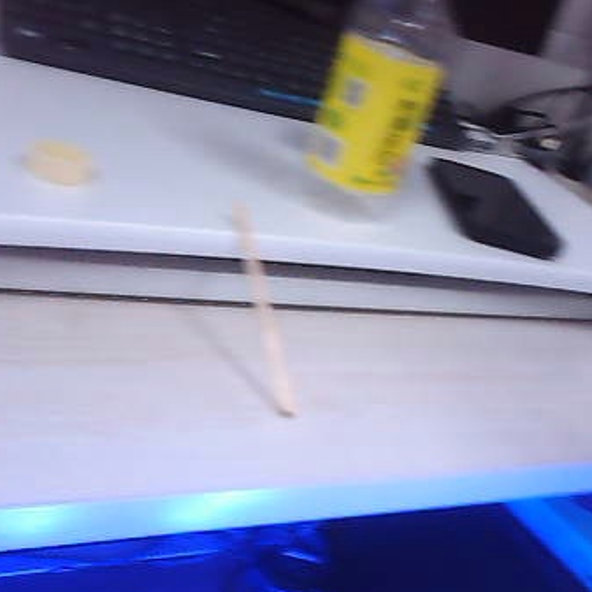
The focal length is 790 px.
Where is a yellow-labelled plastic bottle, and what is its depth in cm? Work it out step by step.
Position in the image: (396, 46)
Edges: (333, 69), (434, 103)
Size in pixels = sqrt((434 - 333)**2 + (103 - 69)**2) = 107 px
True size ~ 6.9 cm
Depth = focal length * true size / size in pixels = 790 * 6.9 / 107 = 50.9 cm
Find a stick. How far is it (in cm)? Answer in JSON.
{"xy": [271, 332], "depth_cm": 48.7}
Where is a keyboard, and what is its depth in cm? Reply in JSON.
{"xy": [236, 51], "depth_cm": 71.3}
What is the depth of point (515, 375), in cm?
56.4
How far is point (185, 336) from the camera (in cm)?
47.3
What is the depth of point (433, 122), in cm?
77.7
